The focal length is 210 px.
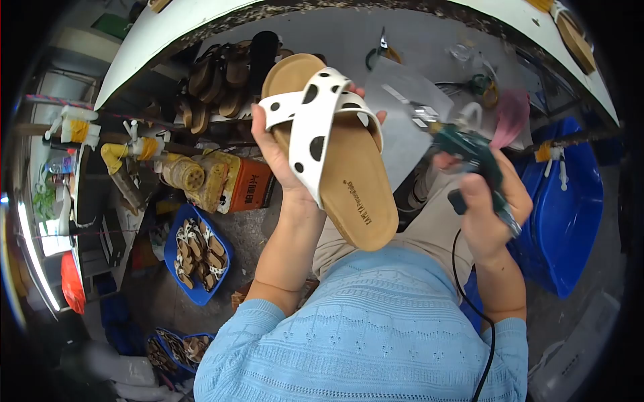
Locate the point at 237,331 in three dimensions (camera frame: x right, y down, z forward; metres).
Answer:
(-0.102, 0.154, 0.206)

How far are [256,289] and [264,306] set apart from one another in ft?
0.212

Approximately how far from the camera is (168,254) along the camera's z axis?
1.174 metres

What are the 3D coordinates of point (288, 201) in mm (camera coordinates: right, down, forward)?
(-36, -6, 240)

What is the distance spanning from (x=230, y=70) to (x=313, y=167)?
52.2cm

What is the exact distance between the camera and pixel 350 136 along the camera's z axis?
20.8 centimetres

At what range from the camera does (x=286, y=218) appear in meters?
0.253

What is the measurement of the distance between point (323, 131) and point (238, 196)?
2.390 ft

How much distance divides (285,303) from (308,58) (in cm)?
34.6

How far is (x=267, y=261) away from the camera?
0.313m

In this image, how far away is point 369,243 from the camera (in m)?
0.220

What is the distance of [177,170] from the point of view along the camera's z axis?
1.990ft

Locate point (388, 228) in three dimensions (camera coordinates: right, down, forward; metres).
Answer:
(0.079, 0.025, 0.229)

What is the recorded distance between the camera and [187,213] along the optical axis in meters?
1.119

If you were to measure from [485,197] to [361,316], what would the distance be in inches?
6.61

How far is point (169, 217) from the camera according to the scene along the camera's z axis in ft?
3.967

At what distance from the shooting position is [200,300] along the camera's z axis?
115.2 cm
